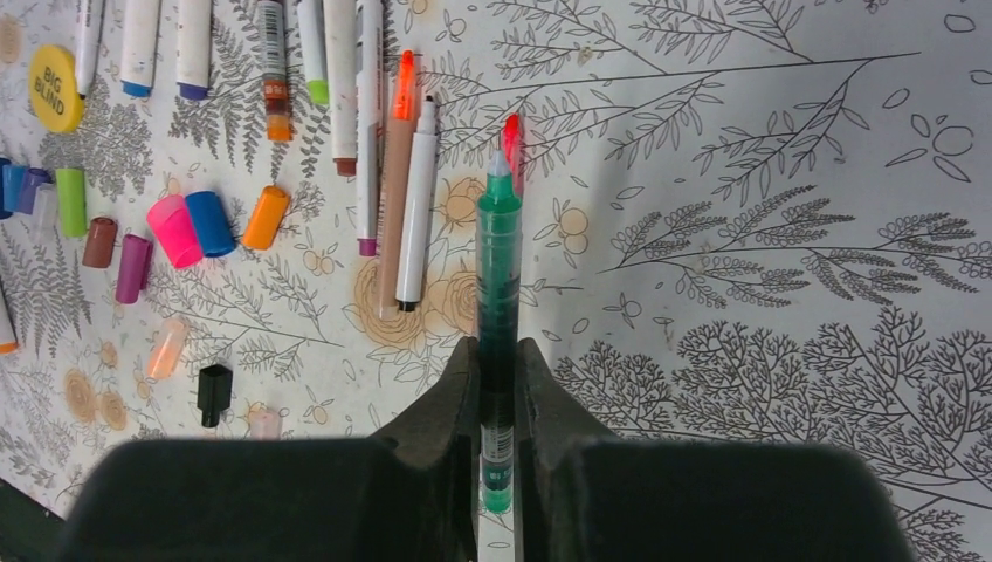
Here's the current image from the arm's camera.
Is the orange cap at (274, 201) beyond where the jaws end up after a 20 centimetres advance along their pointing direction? No.
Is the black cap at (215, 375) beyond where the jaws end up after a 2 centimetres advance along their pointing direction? Yes.
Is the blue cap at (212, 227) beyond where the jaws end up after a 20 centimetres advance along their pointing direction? No.
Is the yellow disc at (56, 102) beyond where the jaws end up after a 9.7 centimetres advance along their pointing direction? Yes.
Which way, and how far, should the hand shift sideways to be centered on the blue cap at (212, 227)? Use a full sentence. The lateral move that lines the hand up with the blue cap at (212, 227) is 143 millimetres to the left.
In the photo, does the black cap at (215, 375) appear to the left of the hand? Yes.
